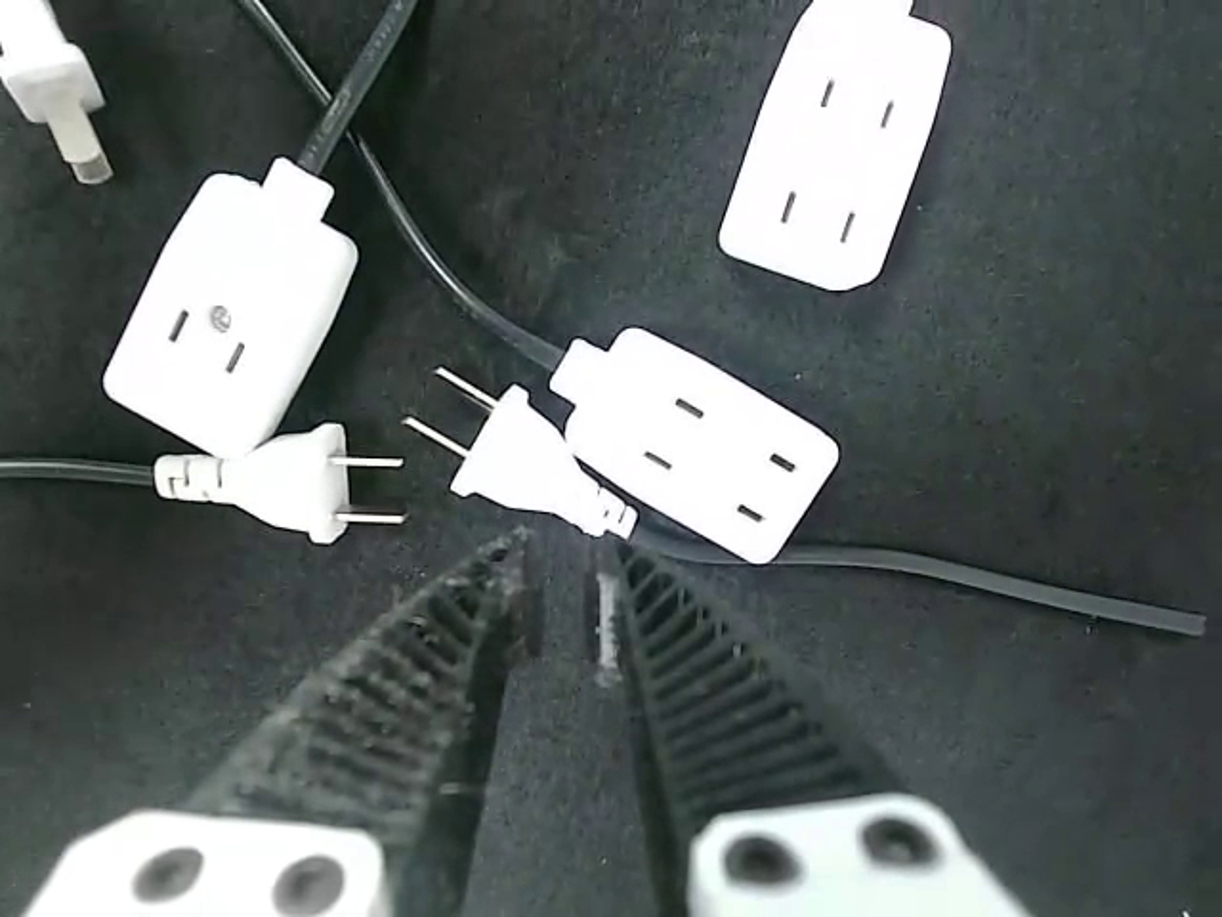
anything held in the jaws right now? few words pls nothing, jaws are empty
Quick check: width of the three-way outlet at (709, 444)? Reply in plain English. Roughly 3.0 cm.
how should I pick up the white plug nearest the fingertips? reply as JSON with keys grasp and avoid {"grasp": "white plastic body", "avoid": "bending the metal prongs or pulling on the cord"}
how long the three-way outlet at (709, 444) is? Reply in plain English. 5.6 cm.
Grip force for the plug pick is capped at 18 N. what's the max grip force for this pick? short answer 18 N
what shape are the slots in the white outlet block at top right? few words narrow straight slits
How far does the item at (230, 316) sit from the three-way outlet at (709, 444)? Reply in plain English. approx 9.5 cm
